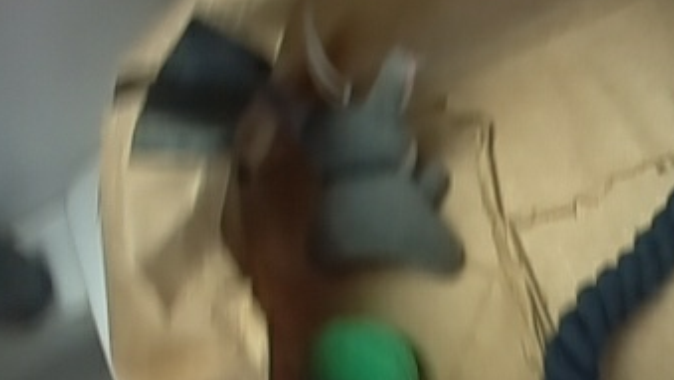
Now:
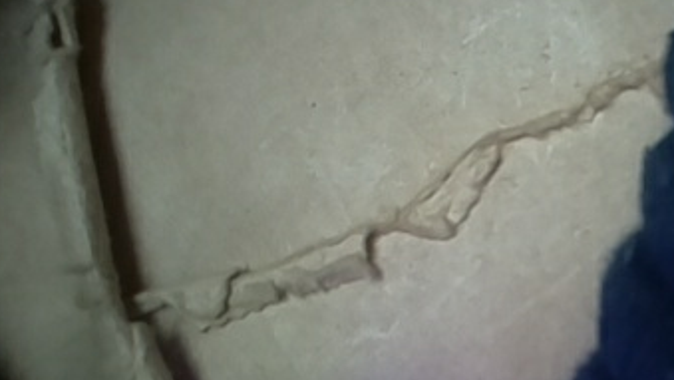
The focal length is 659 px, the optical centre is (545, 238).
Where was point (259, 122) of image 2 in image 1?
[542, 168]
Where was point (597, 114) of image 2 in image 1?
[637, 173]
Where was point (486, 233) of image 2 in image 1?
[606, 202]
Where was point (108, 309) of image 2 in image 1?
[495, 218]
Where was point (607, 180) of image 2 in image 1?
[639, 190]
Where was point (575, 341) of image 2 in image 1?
[629, 232]
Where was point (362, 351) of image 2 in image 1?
[570, 232]
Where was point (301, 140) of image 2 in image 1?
[554, 174]
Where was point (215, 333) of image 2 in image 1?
[527, 226]
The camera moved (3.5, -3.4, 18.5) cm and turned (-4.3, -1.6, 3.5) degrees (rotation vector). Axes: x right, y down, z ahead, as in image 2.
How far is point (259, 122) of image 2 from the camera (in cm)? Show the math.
In image 1: (542, 168)
Lens distortion: small
With the camera's turn undone = (542, 168) rotated by (4.3, 1.6, -3.5) degrees = (555, 117)
Shift in x = 555 - 259 = 296 px
Pixels from centre = 555 - 545 = 10 px
Depth = (focal length * move right - pixels from centre * move ahead) / shift = (659 * 3.5 - 10 * 18.5) / 296 = (2306.5 - 185) / 296 = 2121.5 / 296 = 7.2 cm
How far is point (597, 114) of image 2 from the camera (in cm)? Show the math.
In image 1: (637, 173)
Lens distortion: small
With the camera's turn undone = (637, 173) rotated by (4.3, 1.6, -3.5) degrees = (651, 116)
Shift in x = 651 - 597 = 54 px
Pixels from centre = 651 - 545 = 106 px
Depth = (focal length * move right - pixels from centre * move ahead) / shift = (659 * 3.5 - 106 * 18.5) / 54 = (2306.5 - 1961) / 54 = 345.5 / 54 = 6.4 cm
